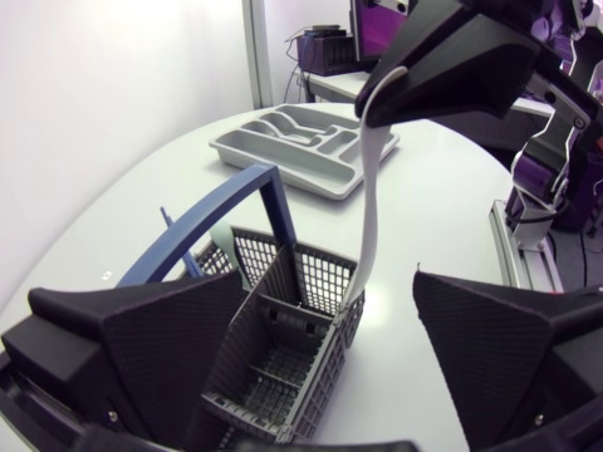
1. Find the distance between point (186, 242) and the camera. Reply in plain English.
In camera coordinates, point (186, 242) has a depth of 14.1 cm.
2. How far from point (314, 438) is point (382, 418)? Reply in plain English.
Measured point to point, point (382, 418) and point (314, 438) are 7.1 cm apart.
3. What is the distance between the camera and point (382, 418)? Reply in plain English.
The distance between the lens and point (382, 418) is 23.3 cm.
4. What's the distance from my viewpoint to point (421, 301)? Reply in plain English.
In this image, the depth of point (421, 301) is roughly 9.6 cm.
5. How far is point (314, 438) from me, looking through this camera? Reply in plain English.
Along the camera's viewing axis, point (314, 438) is 22.7 cm out.
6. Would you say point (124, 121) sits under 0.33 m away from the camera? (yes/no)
No
